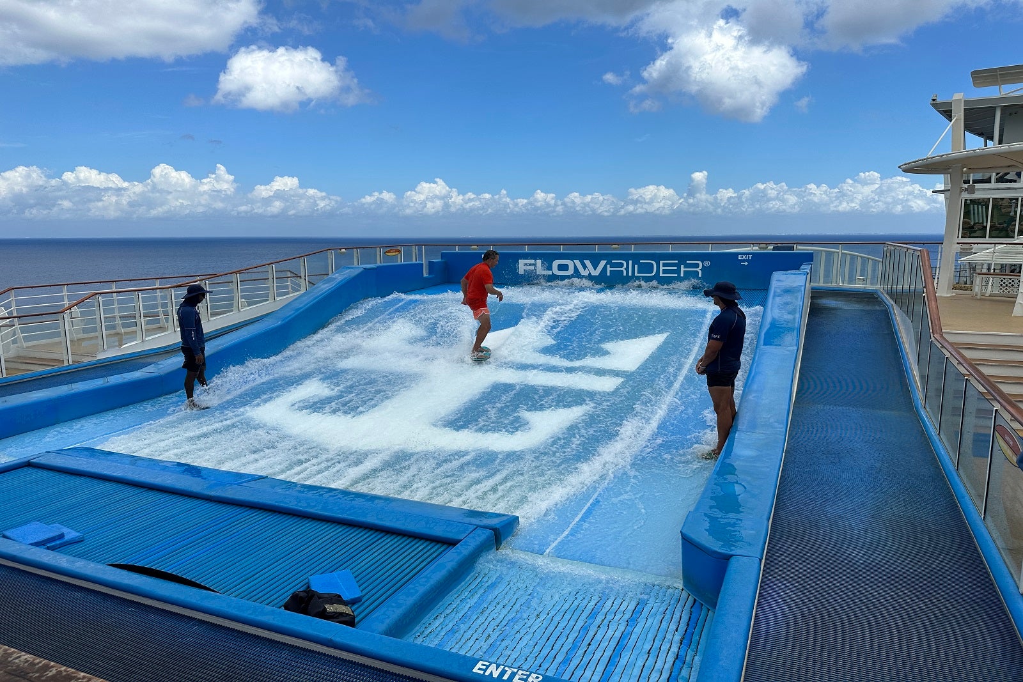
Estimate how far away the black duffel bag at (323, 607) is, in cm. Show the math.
Opposite edges: (282, 605), (355, 624)
Real size ≈ 39.6 cm
Size in the image = sqrt((355 - 282)^2 + (624 - 605)^2) = 75 px
Focal length ≈ 670 px
Depth = focal length * real size / size in the image = 670 * 39.6 / 75 = 353.8 cm
